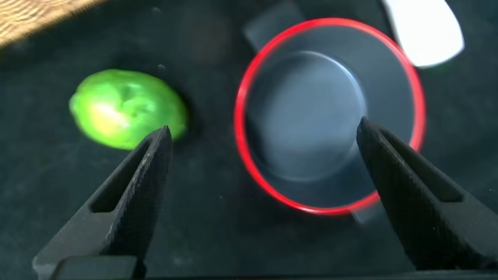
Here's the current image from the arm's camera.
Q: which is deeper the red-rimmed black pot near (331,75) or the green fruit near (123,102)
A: That would be the red-rimmed black pot.
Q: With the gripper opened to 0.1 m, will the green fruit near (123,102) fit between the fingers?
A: yep
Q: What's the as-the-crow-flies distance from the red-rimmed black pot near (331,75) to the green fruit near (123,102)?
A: Approximately 0.192 m.
